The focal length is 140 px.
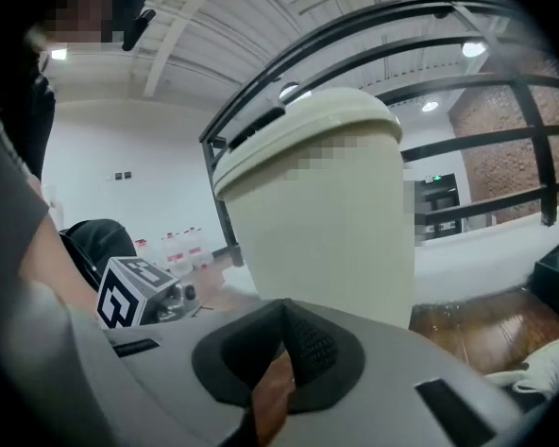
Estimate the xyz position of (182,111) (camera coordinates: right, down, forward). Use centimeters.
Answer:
(-189.8, -219.1, 207.5)

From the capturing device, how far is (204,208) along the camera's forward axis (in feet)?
7.230

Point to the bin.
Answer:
(313, 204)

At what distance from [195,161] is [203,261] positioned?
170.8 cm

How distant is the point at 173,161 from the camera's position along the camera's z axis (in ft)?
6.317

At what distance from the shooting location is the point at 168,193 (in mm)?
1822

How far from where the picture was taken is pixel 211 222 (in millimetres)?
2237

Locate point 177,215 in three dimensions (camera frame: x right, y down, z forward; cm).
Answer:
(-149.6, -11.6, 187.1)

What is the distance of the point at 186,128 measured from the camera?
213.1 cm

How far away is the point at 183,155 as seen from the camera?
206.5 centimetres

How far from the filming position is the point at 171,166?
1894 mm

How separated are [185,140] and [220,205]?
7.375 ft

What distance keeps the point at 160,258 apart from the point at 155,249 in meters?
0.128

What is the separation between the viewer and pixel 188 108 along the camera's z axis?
2.165 metres
